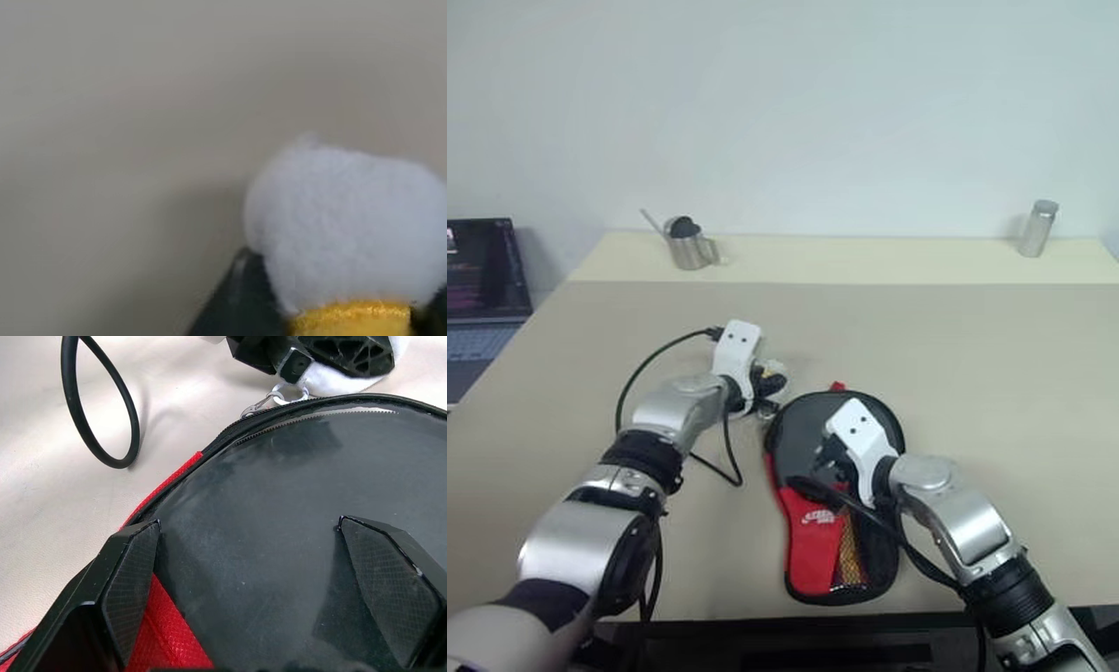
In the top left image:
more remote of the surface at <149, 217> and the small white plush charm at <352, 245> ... the surface at <149, 217>
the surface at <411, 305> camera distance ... 6.7 cm
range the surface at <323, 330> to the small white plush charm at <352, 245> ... 1.3 cm
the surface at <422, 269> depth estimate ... 6.8 cm
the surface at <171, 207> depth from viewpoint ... 10.9 cm
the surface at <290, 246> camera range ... 7.3 cm
